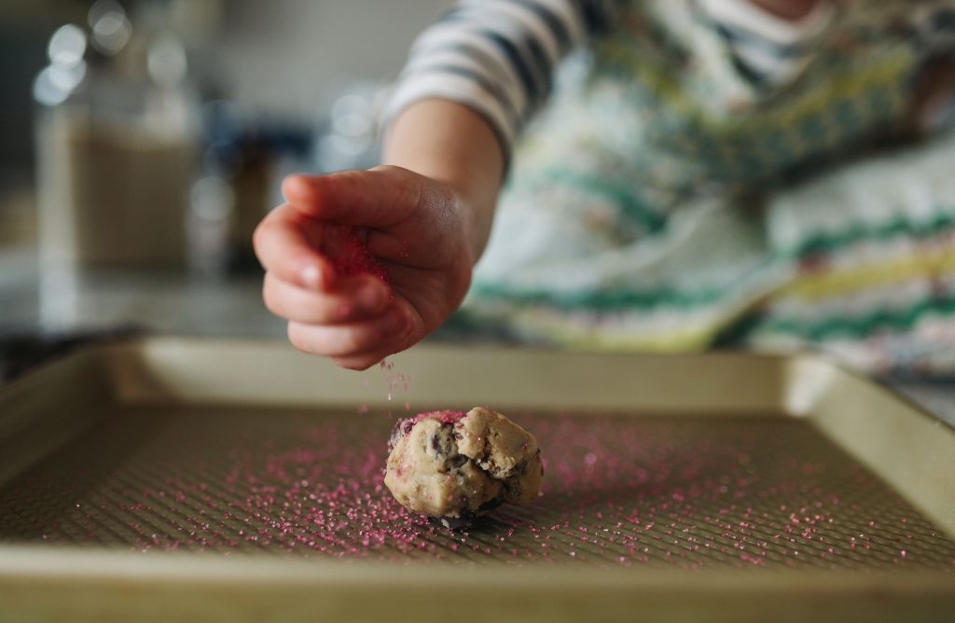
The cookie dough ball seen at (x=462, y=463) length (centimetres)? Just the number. 4.1
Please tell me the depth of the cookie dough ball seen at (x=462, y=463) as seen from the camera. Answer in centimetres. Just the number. 33.5
